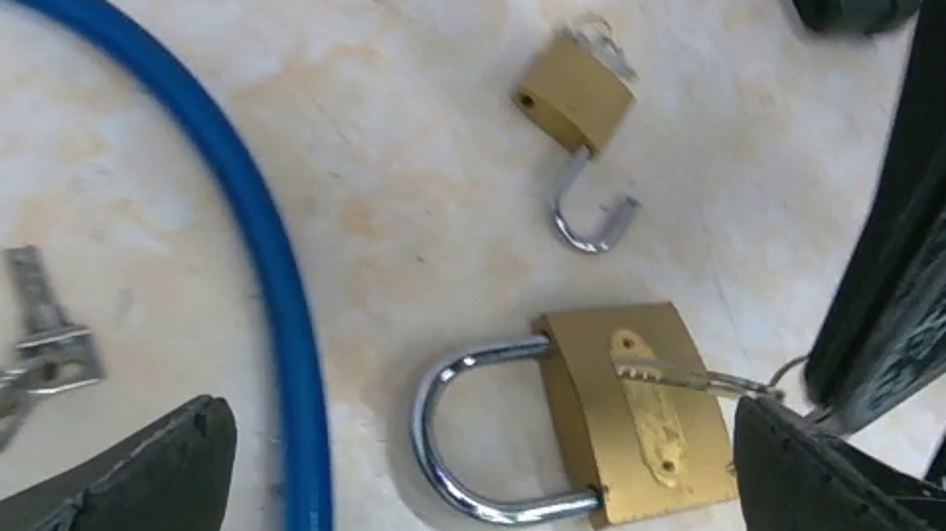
### Align with the padlock near [630, 415]: left or right?
right

### Can you see a key?
yes

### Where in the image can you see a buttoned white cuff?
I can't find the buttoned white cuff in this picture.

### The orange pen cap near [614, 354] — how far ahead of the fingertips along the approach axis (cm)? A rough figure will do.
This photo doesn't show any orange pen cap.

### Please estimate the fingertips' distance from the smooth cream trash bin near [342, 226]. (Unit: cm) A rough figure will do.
I don't see any smooth cream trash bin in this image.

